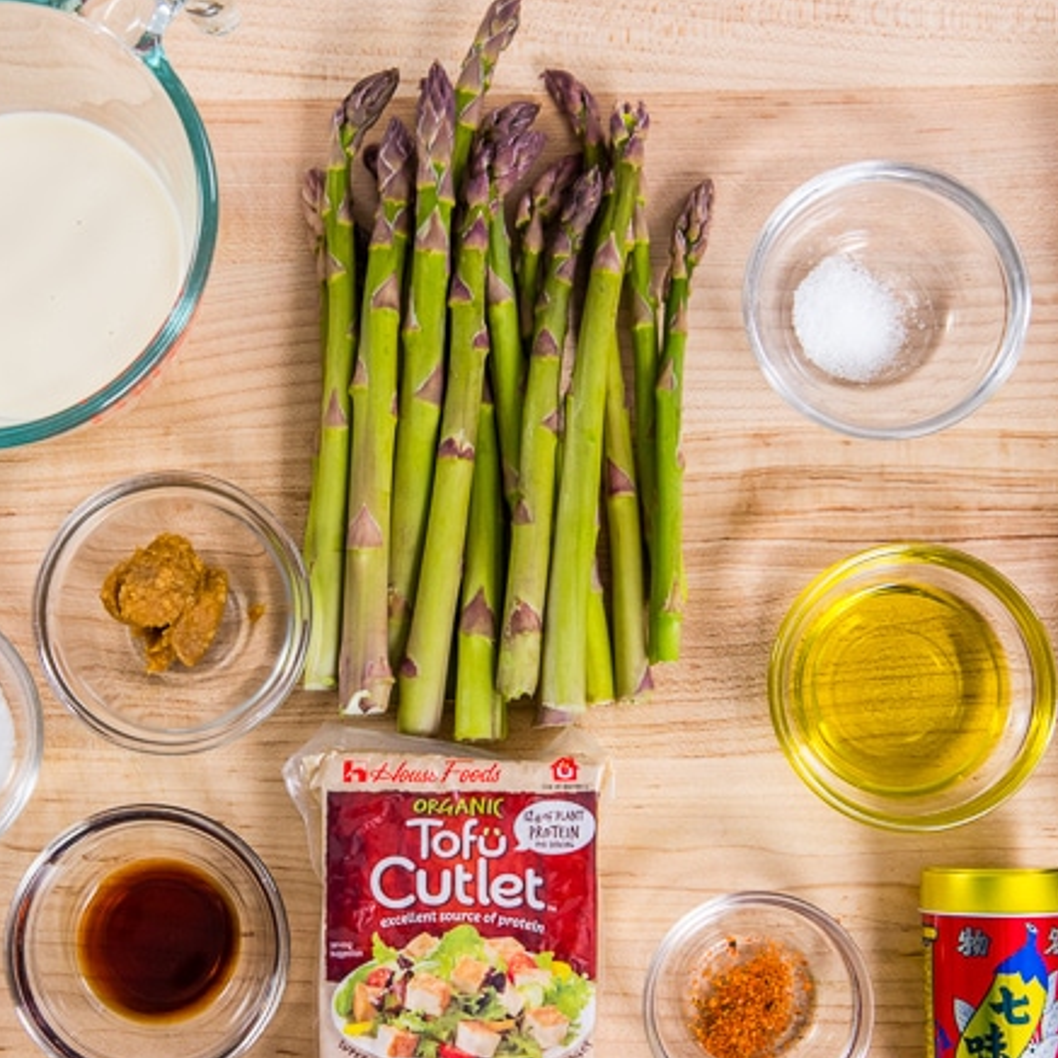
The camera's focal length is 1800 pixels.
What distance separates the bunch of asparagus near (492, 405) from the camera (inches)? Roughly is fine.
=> 18 inches
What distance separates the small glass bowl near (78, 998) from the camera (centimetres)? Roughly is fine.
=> 45 centimetres
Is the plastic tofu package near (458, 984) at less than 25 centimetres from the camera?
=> no
